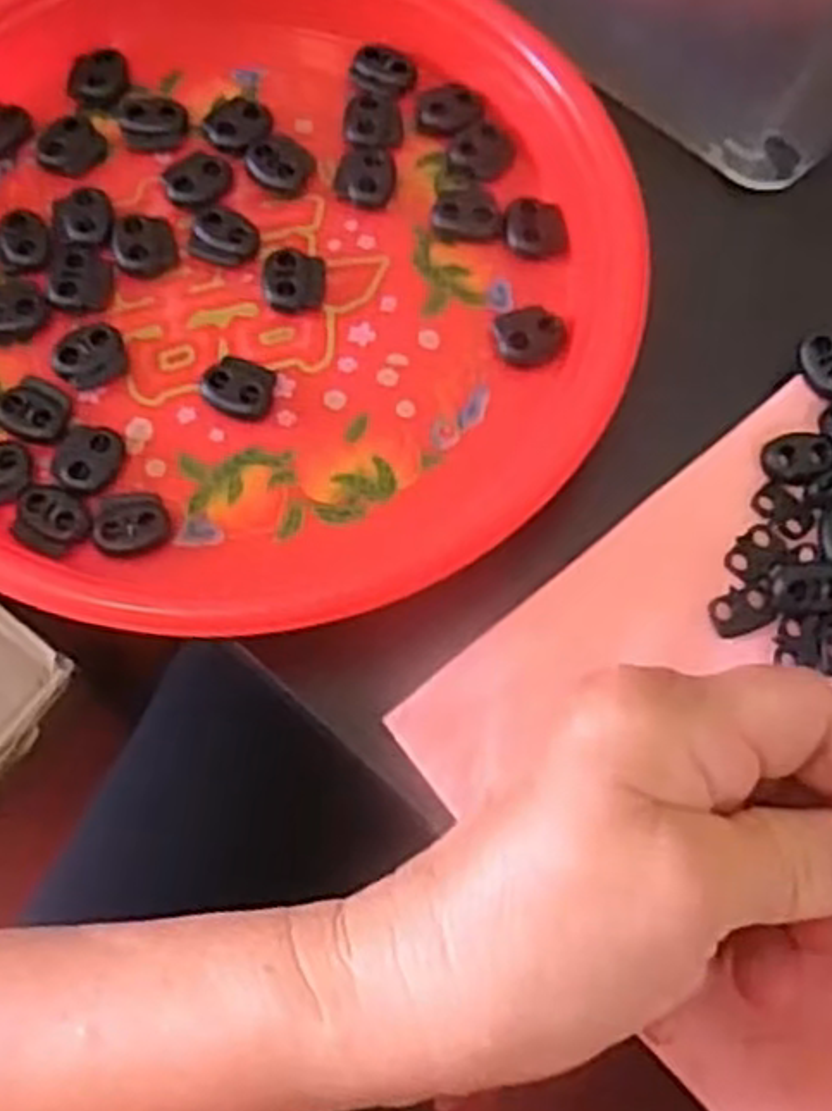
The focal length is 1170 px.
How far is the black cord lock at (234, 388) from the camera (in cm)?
34.6
